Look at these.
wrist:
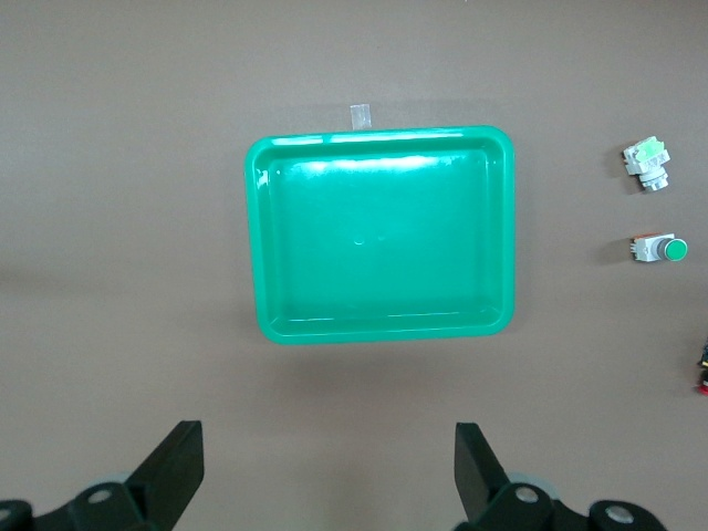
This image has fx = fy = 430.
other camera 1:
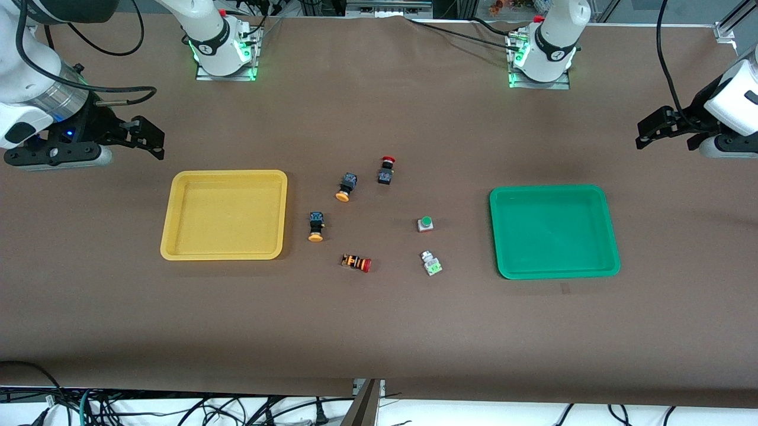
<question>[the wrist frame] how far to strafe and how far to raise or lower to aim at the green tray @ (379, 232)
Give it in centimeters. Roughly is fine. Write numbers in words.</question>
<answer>Four centimetres to the right, then eight centimetres up.</answer>
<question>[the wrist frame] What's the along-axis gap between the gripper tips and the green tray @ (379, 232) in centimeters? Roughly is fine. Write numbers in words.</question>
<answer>Forty-one centimetres.</answer>
